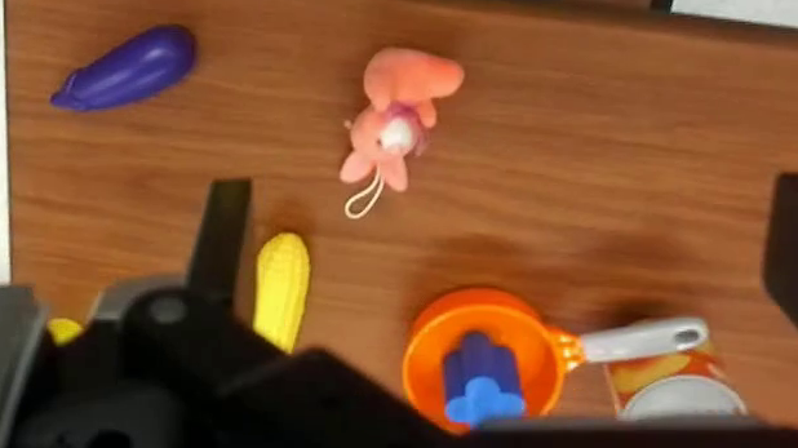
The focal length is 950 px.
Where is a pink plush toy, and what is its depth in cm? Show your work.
Location: (412, 75)
Edge pixels: (357, 116), (421, 149)
Size in the image = √((421 − 357)² + (149 − 116)²) = 72 px
True size ≈ 3.7 cm
Depth = focal length × true size / size in the image = 950 × 3.7 / 72 = 48.8 cm
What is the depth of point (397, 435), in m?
0.086
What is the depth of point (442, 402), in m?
0.550
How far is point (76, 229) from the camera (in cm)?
56.0
